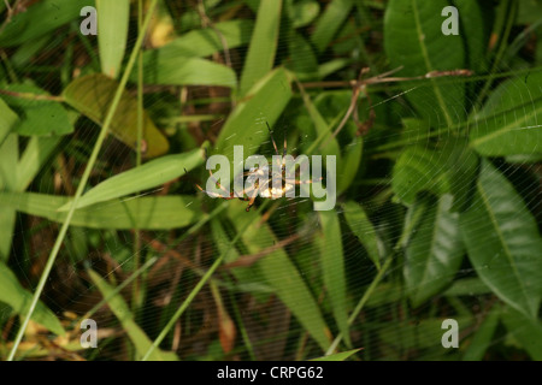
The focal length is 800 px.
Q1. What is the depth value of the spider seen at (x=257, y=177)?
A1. 408 millimetres.

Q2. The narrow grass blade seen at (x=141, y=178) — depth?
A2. 404 millimetres.

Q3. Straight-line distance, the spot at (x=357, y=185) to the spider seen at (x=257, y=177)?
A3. 58 millimetres.

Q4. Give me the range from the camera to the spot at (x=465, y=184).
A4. 416 millimetres.

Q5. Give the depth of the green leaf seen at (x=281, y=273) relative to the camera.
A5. 435 millimetres.

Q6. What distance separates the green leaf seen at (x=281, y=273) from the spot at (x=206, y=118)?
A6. 97 millimetres.

